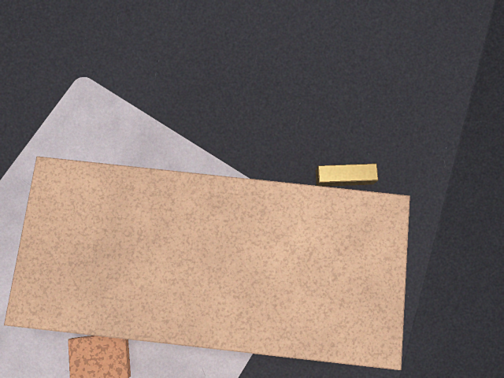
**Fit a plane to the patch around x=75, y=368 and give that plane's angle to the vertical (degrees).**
90 degrees

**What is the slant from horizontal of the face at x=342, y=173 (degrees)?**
0 degrees

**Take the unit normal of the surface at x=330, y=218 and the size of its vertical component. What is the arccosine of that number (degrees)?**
0 degrees

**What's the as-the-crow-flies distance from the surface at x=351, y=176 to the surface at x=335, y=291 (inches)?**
7.7 inches

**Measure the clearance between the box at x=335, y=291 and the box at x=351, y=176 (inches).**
1.4 inches

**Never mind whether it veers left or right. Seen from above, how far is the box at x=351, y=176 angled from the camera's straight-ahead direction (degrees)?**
88 degrees

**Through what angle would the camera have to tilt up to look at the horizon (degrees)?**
79 degrees

